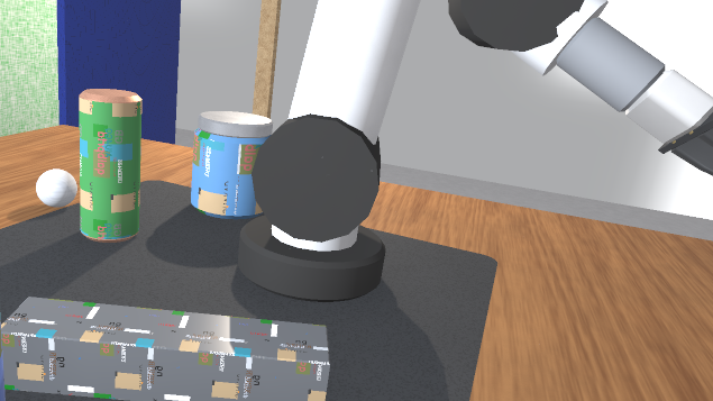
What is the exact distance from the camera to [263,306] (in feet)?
1.460

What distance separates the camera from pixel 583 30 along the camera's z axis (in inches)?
19.63

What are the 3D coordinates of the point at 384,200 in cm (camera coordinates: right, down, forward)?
(3.6, 0.0, 78.0)

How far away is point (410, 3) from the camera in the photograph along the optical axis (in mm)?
438

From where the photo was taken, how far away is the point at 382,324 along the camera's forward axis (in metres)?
0.447

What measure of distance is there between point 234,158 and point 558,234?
40.9 centimetres

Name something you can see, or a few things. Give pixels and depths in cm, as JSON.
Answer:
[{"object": "ball", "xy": [56, 188], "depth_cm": 56.2}, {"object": "box", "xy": [166, 357], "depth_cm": 30.7}]

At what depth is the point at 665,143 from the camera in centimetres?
52.9

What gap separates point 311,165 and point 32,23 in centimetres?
69.0

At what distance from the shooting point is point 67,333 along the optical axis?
303 mm

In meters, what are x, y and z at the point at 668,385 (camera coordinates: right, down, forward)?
(0.216, 0.130, 0.427)

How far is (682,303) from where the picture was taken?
579 mm

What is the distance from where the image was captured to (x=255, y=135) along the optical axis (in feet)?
1.984
